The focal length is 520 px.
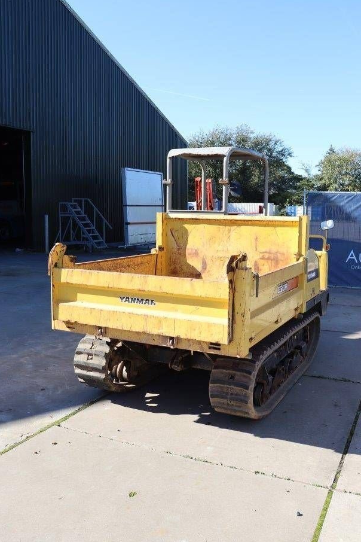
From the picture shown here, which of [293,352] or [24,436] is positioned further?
[293,352]

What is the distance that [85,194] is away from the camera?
65.0 ft

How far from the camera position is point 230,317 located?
384 cm

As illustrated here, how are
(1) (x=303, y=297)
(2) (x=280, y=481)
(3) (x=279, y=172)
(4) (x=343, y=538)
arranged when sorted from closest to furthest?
(4) (x=343, y=538), (2) (x=280, y=481), (1) (x=303, y=297), (3) (x=279, y=172)

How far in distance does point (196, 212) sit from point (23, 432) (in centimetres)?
317

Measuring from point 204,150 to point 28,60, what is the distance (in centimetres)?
1279

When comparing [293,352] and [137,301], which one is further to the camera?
[293,352]

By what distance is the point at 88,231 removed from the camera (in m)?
19.9

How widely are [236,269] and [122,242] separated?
1834cm

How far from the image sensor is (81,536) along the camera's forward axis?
299 centimetres

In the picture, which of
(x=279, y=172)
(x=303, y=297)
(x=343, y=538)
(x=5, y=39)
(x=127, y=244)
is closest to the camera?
(x=343, y=538)

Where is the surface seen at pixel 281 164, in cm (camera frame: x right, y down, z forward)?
(993, -1052, 5138)

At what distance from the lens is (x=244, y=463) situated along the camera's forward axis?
382cm

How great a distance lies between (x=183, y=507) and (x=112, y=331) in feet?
5.37

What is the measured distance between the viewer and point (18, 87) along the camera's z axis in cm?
1634

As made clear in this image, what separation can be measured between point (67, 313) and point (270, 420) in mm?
2012

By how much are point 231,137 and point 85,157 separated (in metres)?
34.7

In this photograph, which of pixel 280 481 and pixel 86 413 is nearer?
pixel 280 481

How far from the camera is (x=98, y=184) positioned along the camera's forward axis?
2050 centimetres

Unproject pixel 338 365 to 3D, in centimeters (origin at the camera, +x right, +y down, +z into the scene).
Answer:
(189, 113, 622)

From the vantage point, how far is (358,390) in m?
5.36

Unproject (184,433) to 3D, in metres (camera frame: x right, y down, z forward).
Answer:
(0.03, 1.35, 4.31)

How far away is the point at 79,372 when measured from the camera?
16.2 feet
